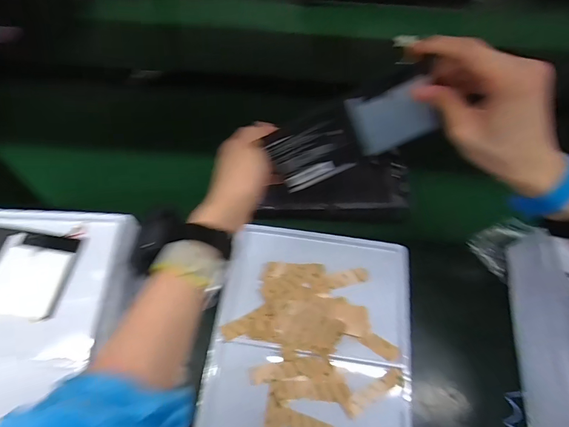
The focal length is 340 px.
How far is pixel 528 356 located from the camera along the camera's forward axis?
0.425 metres

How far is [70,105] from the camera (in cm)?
68.5

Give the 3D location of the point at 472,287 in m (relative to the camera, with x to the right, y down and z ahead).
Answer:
(0.273, 0.107, 0.499)

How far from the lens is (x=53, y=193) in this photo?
2.136 feet

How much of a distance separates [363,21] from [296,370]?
895 millimetres

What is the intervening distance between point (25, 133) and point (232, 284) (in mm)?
509

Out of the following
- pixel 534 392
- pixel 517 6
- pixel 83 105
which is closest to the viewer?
pixel 534 392

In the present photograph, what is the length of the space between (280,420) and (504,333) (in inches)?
12.38

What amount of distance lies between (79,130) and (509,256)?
81.0 cm

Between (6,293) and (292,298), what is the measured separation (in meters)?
0.321

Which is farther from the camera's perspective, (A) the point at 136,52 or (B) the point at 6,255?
(A) the point at 136,52

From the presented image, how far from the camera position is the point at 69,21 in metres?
0.697

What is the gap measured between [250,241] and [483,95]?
0.331 meters

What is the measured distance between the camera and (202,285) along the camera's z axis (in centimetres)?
28.3

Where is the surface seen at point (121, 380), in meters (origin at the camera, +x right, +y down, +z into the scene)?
(-0.109, 0.112, 0.226)

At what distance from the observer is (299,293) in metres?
0.464

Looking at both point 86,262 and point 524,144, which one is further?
point 86,262

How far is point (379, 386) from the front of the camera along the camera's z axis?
1.340 ft

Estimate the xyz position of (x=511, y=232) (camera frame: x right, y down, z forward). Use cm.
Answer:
(33.3, 2.8, 50.6)

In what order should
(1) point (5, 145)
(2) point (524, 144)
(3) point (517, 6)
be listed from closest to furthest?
(2) point (524, 144)
(1) point (5, 145)
(3) point (517, 6)

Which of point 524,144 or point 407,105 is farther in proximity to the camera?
point 407,105

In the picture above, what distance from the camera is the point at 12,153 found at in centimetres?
60.7

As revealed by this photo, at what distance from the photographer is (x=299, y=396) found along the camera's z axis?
403 mm
